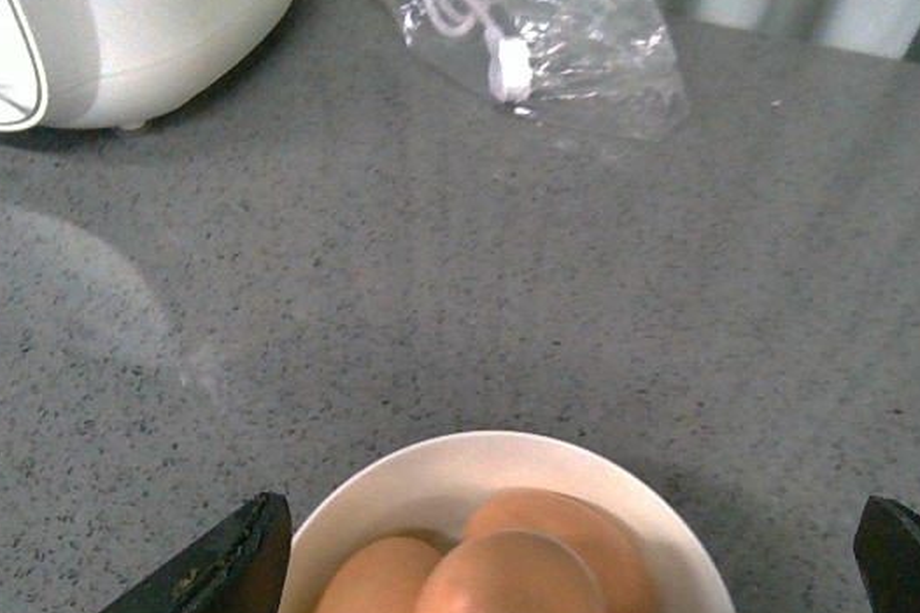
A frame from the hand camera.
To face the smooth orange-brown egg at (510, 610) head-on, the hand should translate 0.3 inches left and 1.7 inches down.
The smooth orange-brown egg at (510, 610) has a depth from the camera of 5.5 inches.
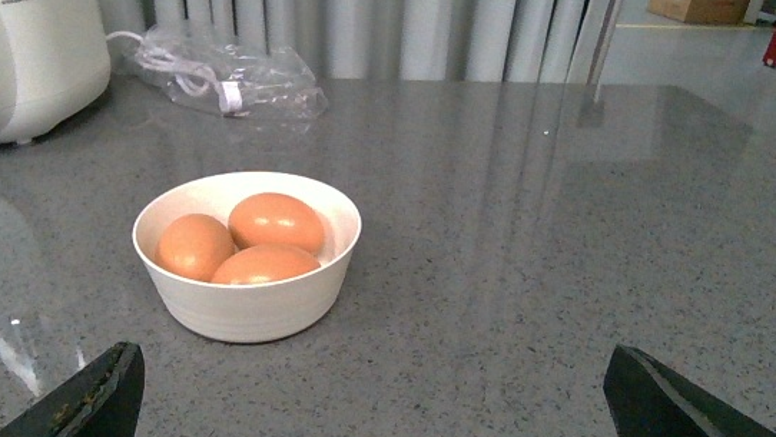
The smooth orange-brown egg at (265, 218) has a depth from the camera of 12.7 inches.
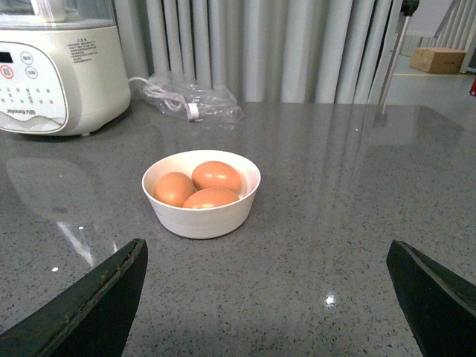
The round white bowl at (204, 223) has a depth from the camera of 10.4 inches.
